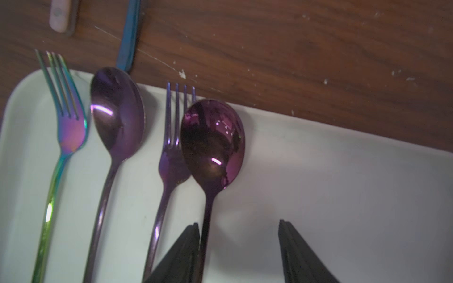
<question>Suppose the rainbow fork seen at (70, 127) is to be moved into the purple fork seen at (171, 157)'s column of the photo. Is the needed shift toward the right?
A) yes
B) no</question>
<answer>A</answer>
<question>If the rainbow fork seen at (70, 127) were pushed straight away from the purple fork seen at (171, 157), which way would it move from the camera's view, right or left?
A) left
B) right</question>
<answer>A</answer>
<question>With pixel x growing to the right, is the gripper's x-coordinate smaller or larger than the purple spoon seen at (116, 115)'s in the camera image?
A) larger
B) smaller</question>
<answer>A</answer>
